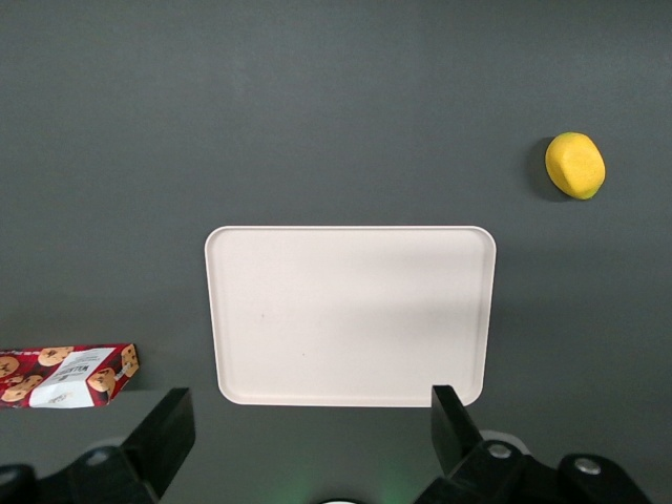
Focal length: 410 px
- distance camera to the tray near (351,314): 56.0 cm
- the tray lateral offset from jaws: 3.1 cm to the right
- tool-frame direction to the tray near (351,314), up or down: down
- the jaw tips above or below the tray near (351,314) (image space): below
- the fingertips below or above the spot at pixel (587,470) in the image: above
